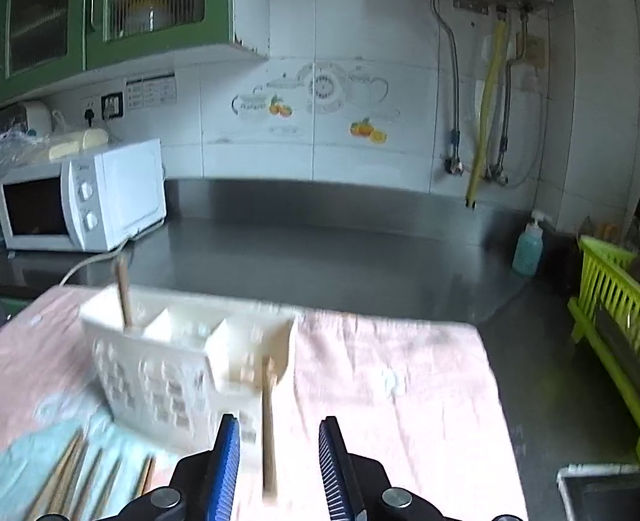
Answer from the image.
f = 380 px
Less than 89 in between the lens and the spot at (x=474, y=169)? yes
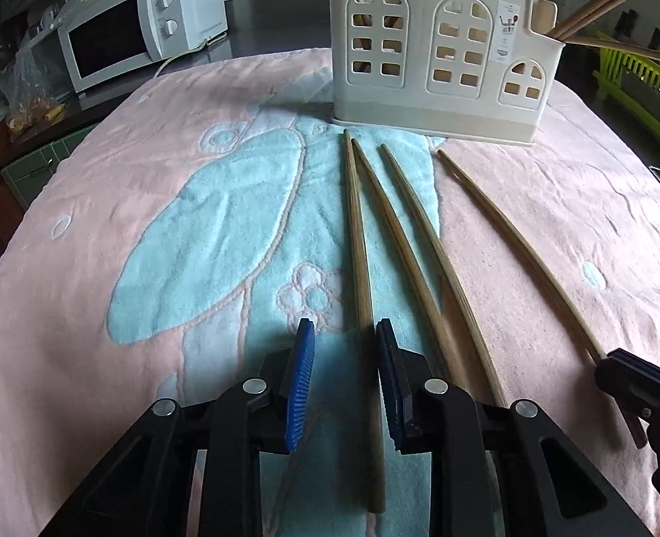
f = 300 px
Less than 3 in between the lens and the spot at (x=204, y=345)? no
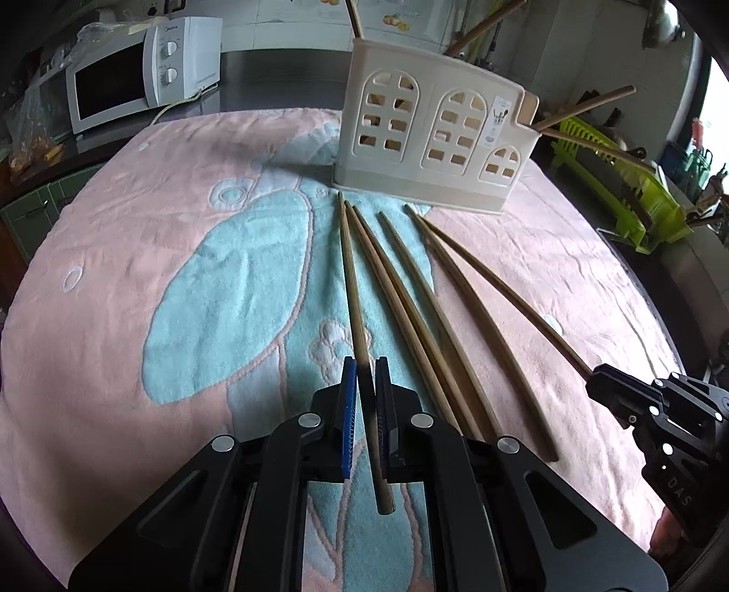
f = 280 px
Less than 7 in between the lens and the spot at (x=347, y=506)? yes
